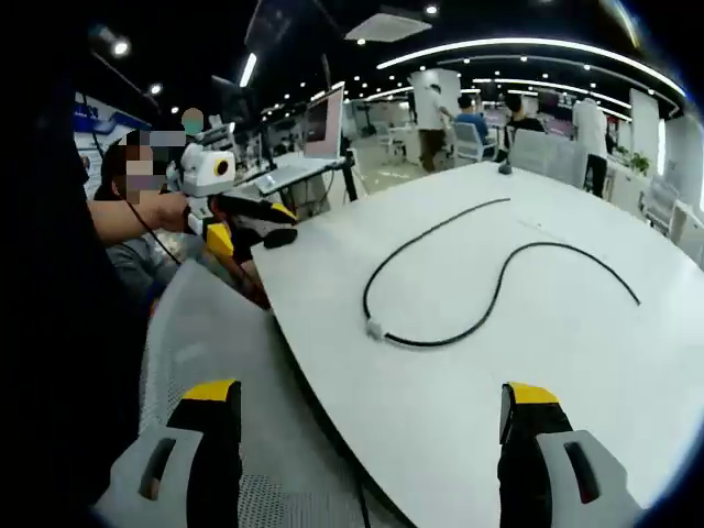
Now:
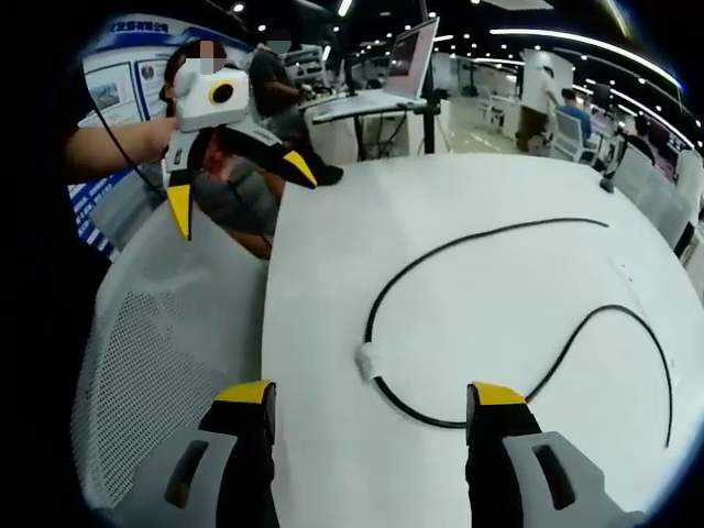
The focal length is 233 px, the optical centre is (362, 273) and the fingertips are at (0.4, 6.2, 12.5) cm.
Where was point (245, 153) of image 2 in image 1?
[240, 212]
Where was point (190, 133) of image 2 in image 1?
[202, 198]
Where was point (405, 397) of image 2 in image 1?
[410, 339]
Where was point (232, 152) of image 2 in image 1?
[229, 213]
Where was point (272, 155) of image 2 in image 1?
[262, 208]
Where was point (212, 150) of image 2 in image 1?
[215, 212]
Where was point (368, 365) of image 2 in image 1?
[377, 330]
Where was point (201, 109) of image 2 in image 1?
[209, 179]
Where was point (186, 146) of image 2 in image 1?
[204, 207]
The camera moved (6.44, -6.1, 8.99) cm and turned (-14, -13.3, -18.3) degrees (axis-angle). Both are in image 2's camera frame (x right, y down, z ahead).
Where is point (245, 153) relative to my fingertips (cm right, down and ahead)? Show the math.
In image 1: (240, 212)
Lens distortion: too large to triangulate
Estimated depth ≈ 20.6 cm
Right of the camera ≈ -12.6 cm
Down from the camera ≈ -13.0 cm
From the fingertips = (right, down, depth) - fingertips = (-12.6, -13.0, 20.6) - (0.4, 6.2, 12.5) = (-13.0, -19.2, 8.1) cm
Between the fingers? no
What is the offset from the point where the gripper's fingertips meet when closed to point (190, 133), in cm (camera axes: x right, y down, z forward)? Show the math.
In image 1: (202, 198)
Lens distortion: too large to triangulate
Estimated depth ≈ 14.9 cm
Right of the camera ≈ -16.7 cm
Down from the camera ≈ -13.6 cm
From the fingertips = (right, down, depth) - fingertips = (-16.7, -13.6, 14.9) - (0.4, 6.2, 12.5) = (-17.1, -19.8, 2.4) cm
Between the fingers? no
